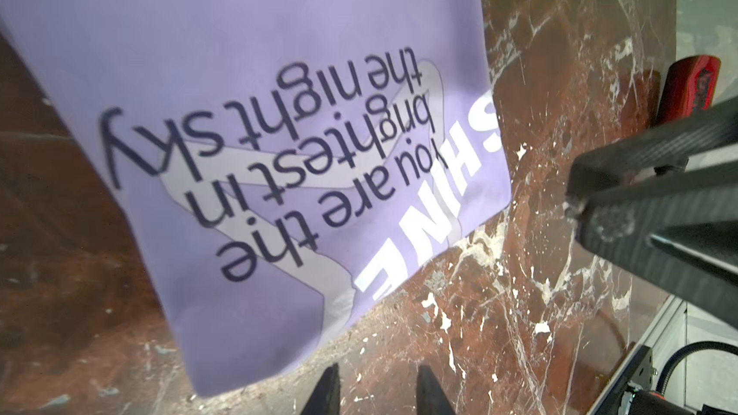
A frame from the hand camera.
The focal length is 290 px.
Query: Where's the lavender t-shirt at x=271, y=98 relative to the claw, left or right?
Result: left
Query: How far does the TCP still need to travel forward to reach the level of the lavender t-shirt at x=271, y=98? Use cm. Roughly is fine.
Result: 6cm
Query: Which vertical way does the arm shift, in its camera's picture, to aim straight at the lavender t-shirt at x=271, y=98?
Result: up
